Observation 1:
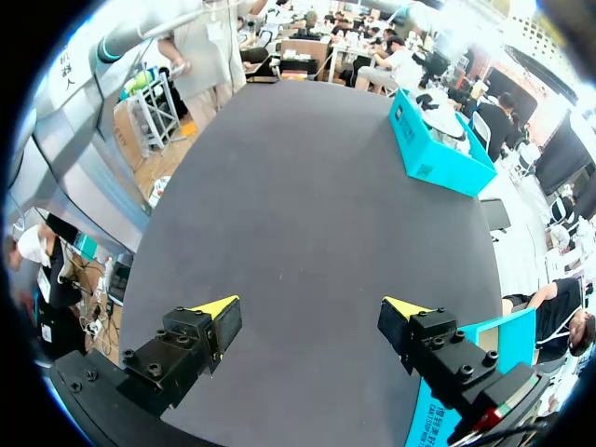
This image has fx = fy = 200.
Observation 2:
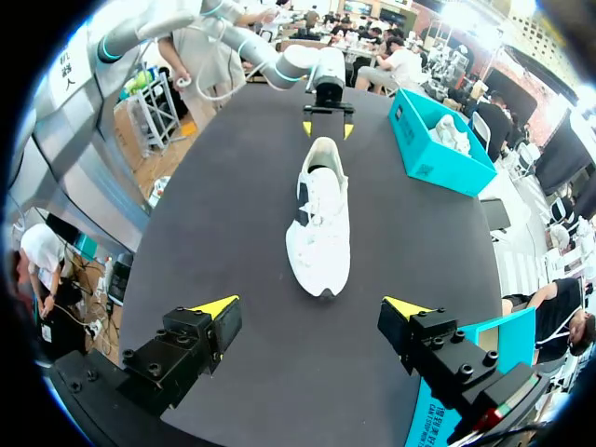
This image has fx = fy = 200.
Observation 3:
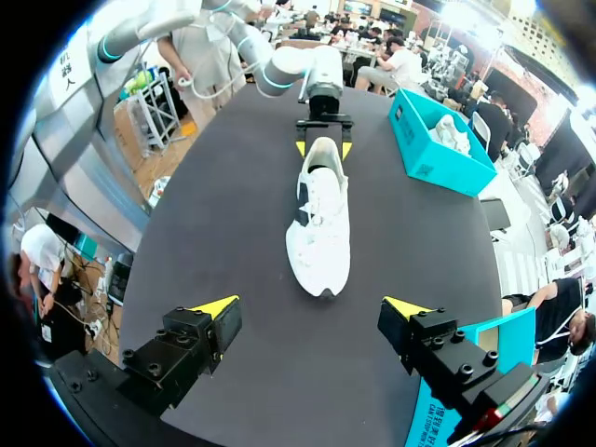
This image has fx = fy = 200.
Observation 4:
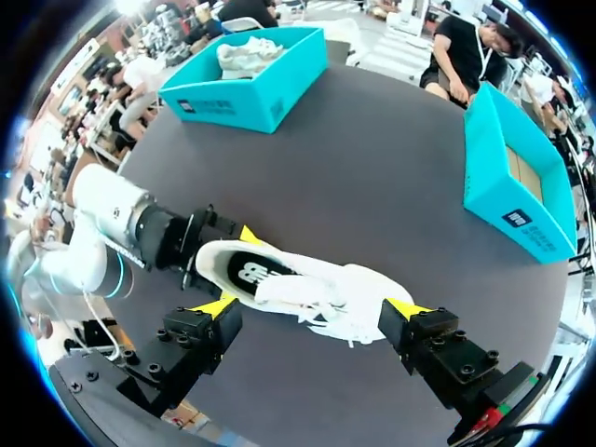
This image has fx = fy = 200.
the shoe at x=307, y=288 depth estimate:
195 mm
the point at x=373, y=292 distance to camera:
221 mm
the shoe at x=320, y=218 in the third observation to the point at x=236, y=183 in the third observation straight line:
238 mm
